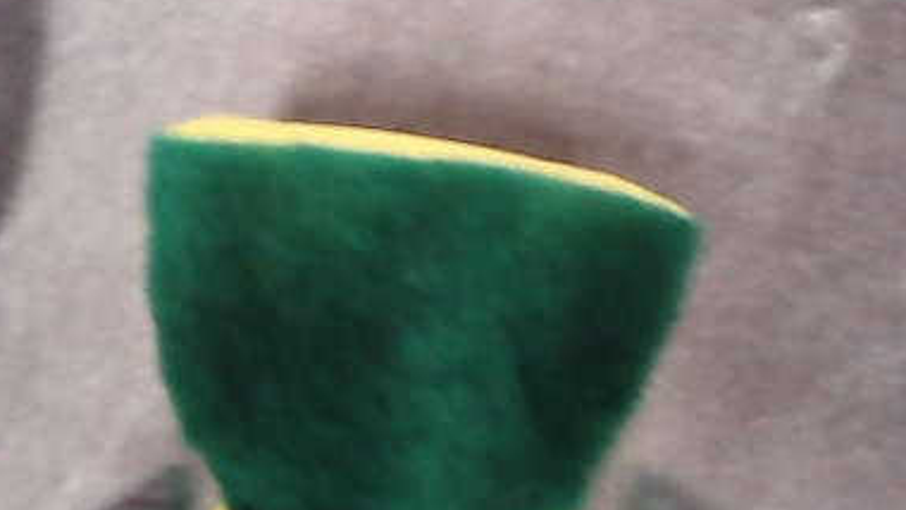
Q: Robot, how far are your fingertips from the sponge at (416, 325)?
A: My estimate: 0.9in.
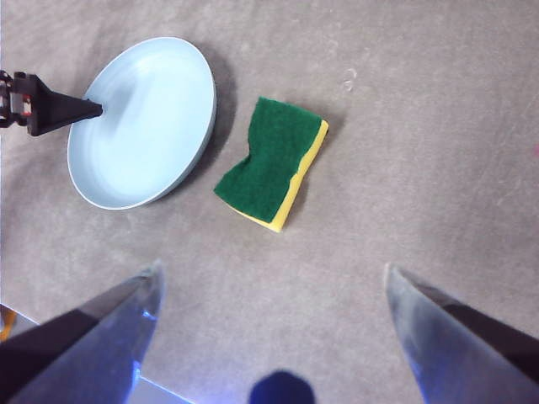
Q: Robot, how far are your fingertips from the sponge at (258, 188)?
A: My estimate: 7.2in.
